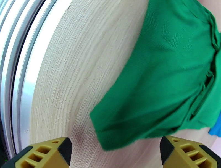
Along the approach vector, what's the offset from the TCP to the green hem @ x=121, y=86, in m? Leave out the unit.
0.057
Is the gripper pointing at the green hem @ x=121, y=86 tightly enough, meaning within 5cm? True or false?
True
